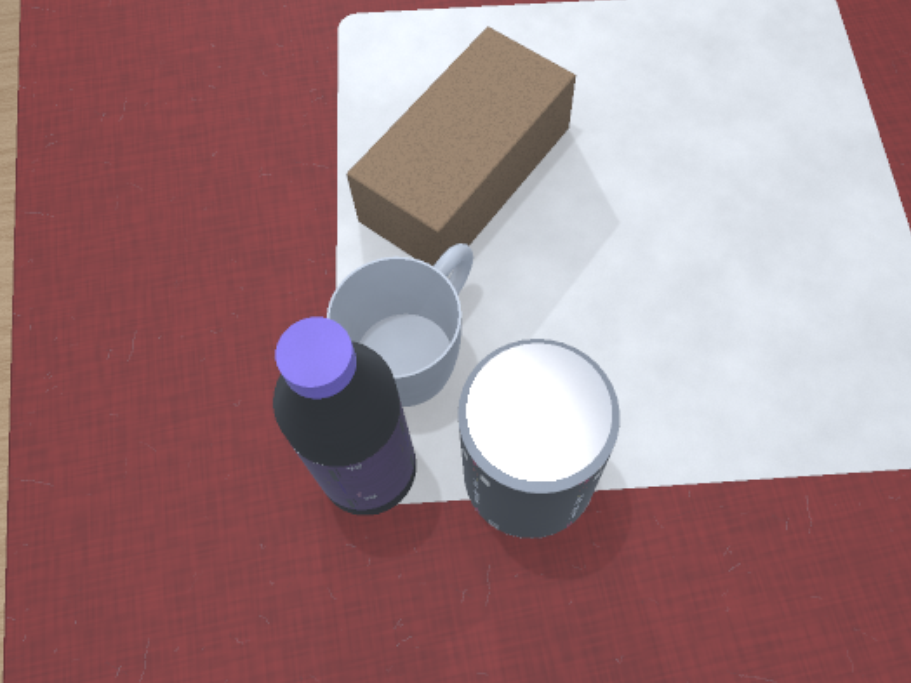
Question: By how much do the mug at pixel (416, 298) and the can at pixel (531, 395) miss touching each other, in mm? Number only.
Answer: 28

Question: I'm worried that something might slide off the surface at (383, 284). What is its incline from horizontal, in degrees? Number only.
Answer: 86

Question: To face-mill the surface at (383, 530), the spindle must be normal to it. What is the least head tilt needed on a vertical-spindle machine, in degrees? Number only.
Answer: 0

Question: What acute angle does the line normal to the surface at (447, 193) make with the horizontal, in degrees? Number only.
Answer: 90

